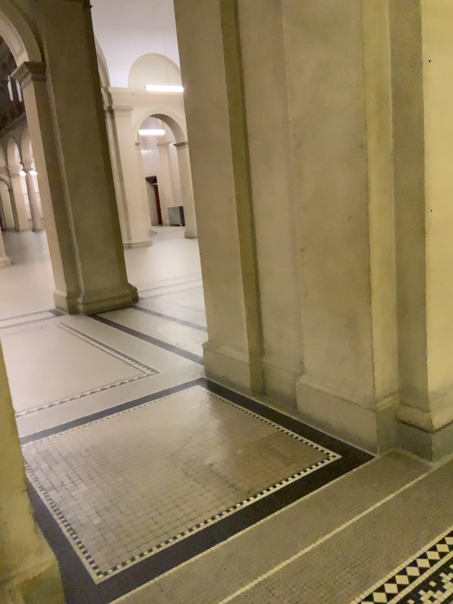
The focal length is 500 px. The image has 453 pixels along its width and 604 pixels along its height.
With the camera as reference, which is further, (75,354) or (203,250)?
(75,354)

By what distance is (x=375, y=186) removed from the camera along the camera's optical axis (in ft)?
8.14

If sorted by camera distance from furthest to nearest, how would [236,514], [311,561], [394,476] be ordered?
[394,476]
[236,514]
[311,561]

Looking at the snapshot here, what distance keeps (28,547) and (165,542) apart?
2.00 ft

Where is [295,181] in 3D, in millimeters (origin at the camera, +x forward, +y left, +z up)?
(2867, -396, 648)

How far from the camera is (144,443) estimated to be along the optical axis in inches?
117

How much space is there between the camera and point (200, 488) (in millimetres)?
2471

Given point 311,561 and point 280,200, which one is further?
point 280,200

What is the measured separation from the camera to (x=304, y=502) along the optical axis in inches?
90.4

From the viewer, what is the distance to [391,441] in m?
2.67

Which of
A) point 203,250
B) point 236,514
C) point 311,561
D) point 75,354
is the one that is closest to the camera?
point 311,561

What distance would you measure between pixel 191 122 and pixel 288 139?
978 millimetres

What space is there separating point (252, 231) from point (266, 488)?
5.54 ft

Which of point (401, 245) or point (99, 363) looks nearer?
point (401, 245)

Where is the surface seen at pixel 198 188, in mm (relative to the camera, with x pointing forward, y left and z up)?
(3635, 197, 771)

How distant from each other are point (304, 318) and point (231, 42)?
1.80 metres

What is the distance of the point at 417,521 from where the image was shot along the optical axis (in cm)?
209

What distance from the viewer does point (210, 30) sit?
329 cm

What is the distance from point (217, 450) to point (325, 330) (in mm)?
917

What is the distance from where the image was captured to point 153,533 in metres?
2.17

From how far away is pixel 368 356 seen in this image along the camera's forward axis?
2.63 m

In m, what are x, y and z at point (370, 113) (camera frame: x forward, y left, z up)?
(2.45, -0.71, 0.89)

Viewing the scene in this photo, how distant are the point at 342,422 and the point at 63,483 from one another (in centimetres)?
155
